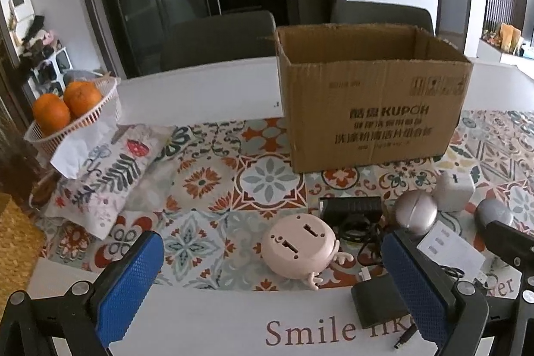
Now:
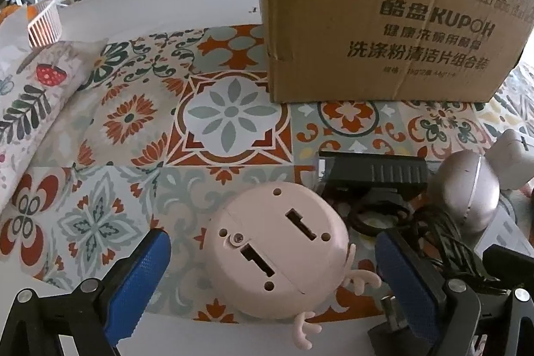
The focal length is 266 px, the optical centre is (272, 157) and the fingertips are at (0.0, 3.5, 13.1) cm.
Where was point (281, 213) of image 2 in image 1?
[301, 226]
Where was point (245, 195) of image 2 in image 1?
[282, 220]
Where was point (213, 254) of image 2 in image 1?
[267, 246]
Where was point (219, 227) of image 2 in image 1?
[270, 234]
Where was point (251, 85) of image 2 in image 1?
[280, 162]
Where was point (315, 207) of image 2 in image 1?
[318, 223]
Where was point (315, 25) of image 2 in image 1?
[315, 130]
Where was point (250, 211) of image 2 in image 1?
[285, 226]
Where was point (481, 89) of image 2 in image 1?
[433, 147]
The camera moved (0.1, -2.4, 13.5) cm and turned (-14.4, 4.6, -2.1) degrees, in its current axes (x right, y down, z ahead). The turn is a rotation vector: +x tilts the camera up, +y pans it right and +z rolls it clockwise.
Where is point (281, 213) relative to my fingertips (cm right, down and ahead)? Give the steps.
Same point in image 1: (301, 226)
Lens distortion: small
Corrected for the turn = (301, 226) rotated by (14.4, -4.6, 2.1) degrees = (278, 158)
Shift in y = 158 - 213 = -55 px
Pixels from centre = 158 - 157 = 1 px
Depth = (focal length * move down - pixels from centre * move ahead) / shift = (266 * (-2.4) - 1 * 13.5) / (-55) = (-638.4 - 13.5) / (-55) = -651.9 / (-55) = 11.9 cm
Right of the camera = (x - centre x) * depth / focal length = (281 - 272) * 11.9 / 266 = 0.4 cm
Down from the camera = (y - centre y) * depth / focal length = (213 - 157) * 11.9 / 266 = 2.5 cm
Offset = (right, down, depth) - fingertips = (0.4, 2.5, 11.9) - (0.0, 3.5, 13.1) = (0.4, -1.0, -1.2) cm
Between the fingers? maybe
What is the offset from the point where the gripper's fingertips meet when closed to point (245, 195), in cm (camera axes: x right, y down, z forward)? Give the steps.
Same point in image 1: (282, 220)
Lens distortion: small
Corrected for the turn = (282, 220) rotated by (14.4, -4.6, 2.1) degrees = (259, 152)
Shift in y = 152 - 195 = -43 px
Pixels from centre = 152 - 157 = -5 px
Depth = (focal length * move down - pixels from centre * move ahead) / shift = (266 * (-2.4) - (-5) * 13.5) / (-43) = (-638.4 - (-67.5)) / (-43) = -570.9 / (-43) = 13.3 cm
Right of the camera = (x - centre x) * depth / focal length = (245 - 272) * 13.3 / 266 = -1.4 cm
Down from the camera = (y - centre y) * depth / focal length = (195 - 157) * 13.3 / 266 = 1.9 cm
Offset = (right, down, depth) - fingertips = (-1.4, 1.9, 13.3) - (0.0, 3.5, 13.1) = (-1.4, -1.6, 0.2) cm
Between the fingers? maybe
